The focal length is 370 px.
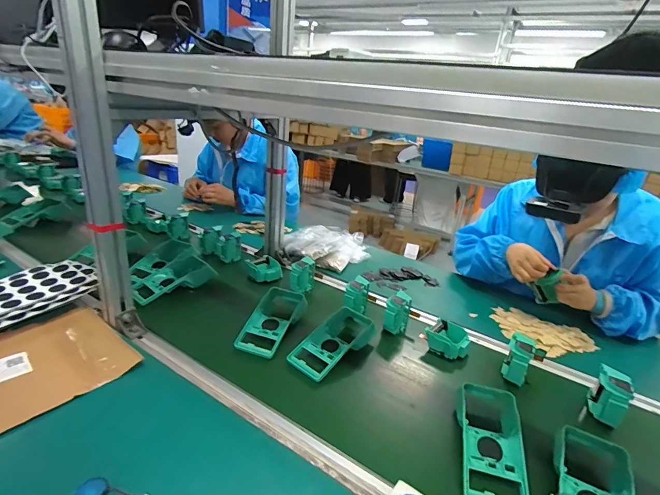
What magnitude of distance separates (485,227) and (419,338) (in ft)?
1.420

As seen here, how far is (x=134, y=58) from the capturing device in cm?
47.9

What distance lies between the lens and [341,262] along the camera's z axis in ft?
3.556

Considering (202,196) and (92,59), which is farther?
(202,196)

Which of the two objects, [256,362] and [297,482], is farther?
[256,362]

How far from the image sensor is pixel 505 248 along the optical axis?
96.5 centimetres

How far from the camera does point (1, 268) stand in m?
0.916

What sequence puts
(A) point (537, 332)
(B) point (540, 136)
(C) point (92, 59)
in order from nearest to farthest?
(B) point (540, 136) → (C) point (92, 59) → (A) point (537, 332)

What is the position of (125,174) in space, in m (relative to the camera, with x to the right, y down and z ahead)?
(-1.374, -0.489, 2.503)

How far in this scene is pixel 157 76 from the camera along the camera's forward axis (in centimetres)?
46.9

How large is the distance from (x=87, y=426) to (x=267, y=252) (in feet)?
2.044

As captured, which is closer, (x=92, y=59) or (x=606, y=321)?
(x=92, y=59)

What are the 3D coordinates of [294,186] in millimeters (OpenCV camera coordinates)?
(-142, -243, 1486)

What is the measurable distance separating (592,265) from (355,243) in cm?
62.3

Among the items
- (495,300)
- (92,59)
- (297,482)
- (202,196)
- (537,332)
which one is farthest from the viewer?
(202,196)

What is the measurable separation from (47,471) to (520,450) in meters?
0.643

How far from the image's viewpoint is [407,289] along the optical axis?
1024mm

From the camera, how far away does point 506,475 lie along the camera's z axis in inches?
19.61

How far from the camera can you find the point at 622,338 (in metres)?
0.896

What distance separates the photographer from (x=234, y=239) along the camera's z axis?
42.24 inches

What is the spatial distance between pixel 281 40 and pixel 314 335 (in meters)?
0.690

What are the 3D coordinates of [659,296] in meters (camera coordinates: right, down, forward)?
(0.784, 0.118, 0.887)
